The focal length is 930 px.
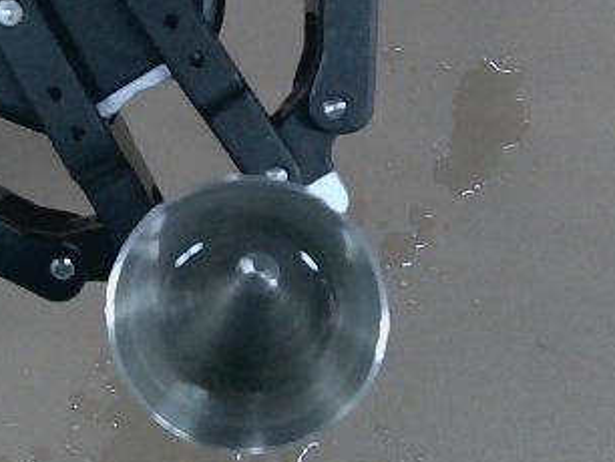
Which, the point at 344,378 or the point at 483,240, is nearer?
the point at 344,378

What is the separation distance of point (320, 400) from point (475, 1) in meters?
0.291

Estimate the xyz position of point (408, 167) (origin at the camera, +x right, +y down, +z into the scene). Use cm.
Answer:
(4.3, -2.7, 40.7)

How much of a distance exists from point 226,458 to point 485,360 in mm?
116

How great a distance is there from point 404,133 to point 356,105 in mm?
198

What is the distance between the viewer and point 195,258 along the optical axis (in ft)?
0.593

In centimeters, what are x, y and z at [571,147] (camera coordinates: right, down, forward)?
(11.4, -3.6, 41.7)

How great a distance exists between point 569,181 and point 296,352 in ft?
0.864

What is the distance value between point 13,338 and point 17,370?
0.53 inches

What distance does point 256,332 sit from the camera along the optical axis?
0.601 feet

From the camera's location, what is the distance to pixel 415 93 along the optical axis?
0.413 metres

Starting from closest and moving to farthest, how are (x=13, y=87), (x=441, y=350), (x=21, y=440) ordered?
(x=13, y=87), (x=21, y=440), (x=441, y=350)

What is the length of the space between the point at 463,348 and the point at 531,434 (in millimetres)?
45

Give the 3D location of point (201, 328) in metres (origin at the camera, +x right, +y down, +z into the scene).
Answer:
(-0.021, 0.019, 0.181)

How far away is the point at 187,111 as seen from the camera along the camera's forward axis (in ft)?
1.309

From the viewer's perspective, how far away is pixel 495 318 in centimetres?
40.2

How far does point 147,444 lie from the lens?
37.6 cm

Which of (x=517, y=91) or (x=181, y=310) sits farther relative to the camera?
(x=517, y=91)

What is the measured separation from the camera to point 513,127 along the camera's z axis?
1.364ft

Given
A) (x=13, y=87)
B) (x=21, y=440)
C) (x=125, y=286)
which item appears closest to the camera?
(x=125, y=286)

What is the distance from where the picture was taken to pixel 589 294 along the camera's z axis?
0.409m

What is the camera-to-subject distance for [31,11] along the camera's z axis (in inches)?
7.74
